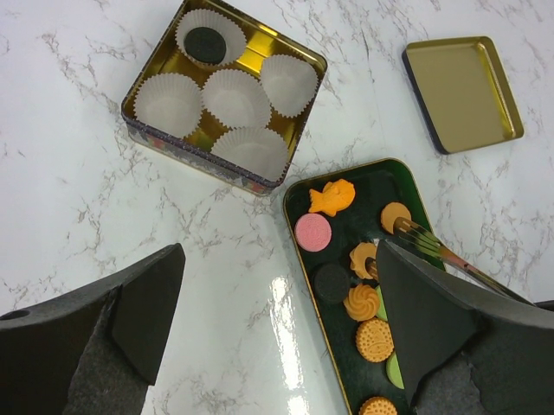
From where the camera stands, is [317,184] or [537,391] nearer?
[537,391]

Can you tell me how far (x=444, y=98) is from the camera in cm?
50.4

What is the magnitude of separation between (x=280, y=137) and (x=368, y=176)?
132mm

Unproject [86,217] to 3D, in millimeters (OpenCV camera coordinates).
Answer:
(-193, 9, 333)

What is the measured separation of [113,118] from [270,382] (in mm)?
327

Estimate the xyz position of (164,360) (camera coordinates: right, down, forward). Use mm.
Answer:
(-115, 149, 330)

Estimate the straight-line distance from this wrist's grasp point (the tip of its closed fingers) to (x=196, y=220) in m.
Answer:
0.23

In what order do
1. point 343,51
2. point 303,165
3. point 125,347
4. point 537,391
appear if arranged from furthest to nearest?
1. point 343,51
2. point 303,165
3. point 125,347
4. point 537,391

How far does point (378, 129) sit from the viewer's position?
459 mm

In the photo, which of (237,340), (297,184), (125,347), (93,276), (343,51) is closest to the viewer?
(125,347)

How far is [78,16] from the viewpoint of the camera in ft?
1.21

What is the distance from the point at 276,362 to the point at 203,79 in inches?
12.75

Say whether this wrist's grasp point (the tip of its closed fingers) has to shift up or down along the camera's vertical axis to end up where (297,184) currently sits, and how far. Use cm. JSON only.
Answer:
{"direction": "up", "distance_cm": 4.6}

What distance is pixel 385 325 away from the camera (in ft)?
1.28

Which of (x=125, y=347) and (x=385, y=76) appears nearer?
(x=125, y=347)

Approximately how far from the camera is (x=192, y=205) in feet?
1.20

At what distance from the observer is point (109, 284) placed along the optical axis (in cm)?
9.8

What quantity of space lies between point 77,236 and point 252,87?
23.9 cm

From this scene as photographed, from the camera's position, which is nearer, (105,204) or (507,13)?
(105,204)

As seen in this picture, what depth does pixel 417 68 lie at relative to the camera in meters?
0.50

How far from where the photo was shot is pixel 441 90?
1.659ft

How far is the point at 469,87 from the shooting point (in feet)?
1.72

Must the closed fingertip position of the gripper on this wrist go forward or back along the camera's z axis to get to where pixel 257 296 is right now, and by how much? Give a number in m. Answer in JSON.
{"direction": "forward", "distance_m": 0.219}

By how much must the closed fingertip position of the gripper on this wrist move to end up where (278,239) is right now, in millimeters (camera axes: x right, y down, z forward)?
(-2, 16, 238)

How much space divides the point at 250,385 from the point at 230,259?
5.16 inches

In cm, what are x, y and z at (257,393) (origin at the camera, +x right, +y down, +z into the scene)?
(-2.5, 19.3, 34.9)

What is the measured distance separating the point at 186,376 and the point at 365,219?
26.6 cm
